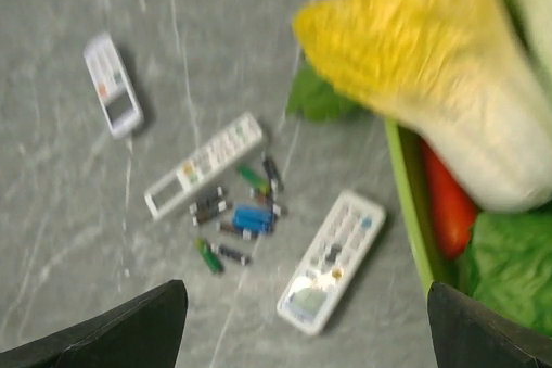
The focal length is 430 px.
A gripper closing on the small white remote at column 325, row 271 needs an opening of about 0.05 metres.
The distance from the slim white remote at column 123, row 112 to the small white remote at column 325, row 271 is 0.32 metres.
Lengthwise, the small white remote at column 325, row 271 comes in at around 0.13 metres.
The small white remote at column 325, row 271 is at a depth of 0.39 metres.
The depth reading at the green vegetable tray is 0.31 metres.
